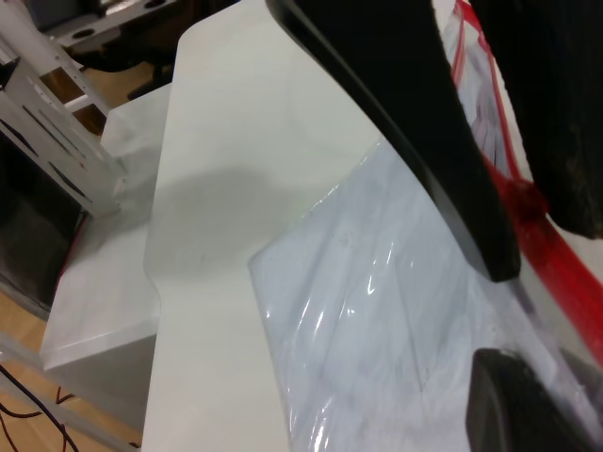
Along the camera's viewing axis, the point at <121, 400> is 1.034 m out.
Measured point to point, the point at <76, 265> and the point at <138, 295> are 0.211 m apart.
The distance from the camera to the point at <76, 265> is 1.083 m.
